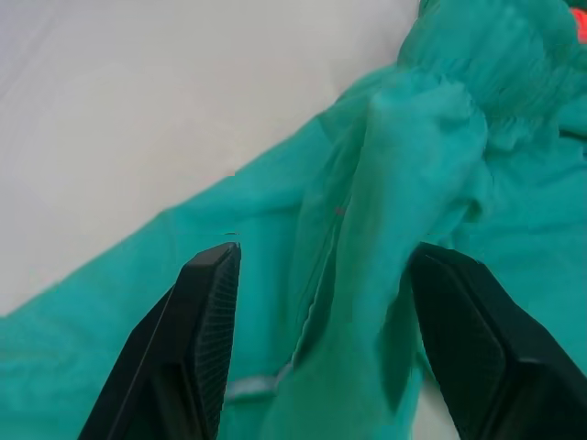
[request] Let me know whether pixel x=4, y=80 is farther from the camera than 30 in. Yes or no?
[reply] no
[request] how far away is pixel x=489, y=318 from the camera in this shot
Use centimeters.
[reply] 6.4 cm
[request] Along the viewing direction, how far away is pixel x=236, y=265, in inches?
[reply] 3.6 in
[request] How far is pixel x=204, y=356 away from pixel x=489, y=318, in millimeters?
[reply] 52 mm
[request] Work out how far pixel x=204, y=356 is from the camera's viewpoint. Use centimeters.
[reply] 6.7 cm
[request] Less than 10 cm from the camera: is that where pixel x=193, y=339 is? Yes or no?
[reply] yes
